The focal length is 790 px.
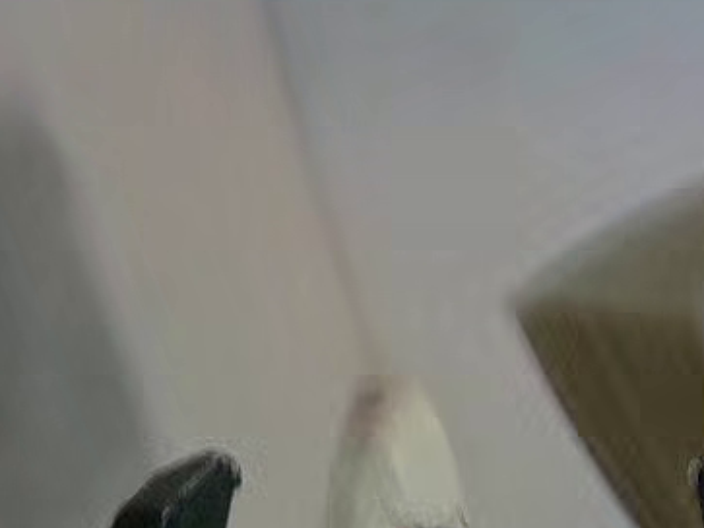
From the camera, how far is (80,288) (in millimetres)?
375

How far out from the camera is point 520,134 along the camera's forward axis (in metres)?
0.913

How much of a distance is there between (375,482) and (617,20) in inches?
22.21

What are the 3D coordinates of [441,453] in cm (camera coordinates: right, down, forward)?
(11.6, 24.6, 100.6)

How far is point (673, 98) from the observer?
2.921 feet

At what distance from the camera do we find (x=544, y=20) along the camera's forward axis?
0.871 m

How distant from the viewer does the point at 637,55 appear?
87.7 cm

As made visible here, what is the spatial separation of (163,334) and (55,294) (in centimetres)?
9.6

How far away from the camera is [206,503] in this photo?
102 mm

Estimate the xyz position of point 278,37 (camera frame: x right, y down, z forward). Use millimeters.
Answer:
(-77, -238, 869)

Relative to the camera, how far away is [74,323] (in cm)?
36.2

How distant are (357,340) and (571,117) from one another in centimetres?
35.2

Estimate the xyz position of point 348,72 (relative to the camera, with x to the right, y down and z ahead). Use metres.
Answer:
(-0.004, -0.210, 0.903)

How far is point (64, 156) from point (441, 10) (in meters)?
0.582

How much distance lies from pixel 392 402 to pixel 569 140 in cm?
37.8

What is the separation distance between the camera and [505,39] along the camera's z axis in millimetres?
880

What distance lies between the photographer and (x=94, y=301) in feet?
1.257

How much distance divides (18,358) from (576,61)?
0.729 meters
